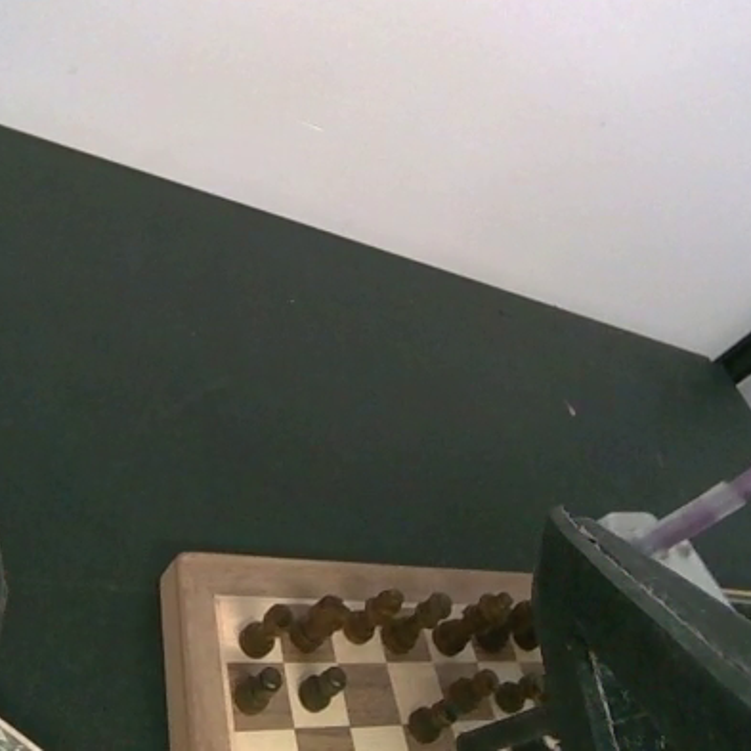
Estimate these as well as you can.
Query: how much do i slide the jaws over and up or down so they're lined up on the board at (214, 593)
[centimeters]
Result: It needs 3.0 centimetres left and 22.5 centimetres down.
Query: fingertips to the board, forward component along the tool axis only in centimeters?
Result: About 20.2 centimetres along the axis.
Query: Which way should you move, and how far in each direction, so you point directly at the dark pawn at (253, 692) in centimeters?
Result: 0.9 centimetres left and 23.4 centimetres down, then it's aligned.
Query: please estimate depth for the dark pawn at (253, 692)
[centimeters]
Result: Approximately 33.5 centimetres.
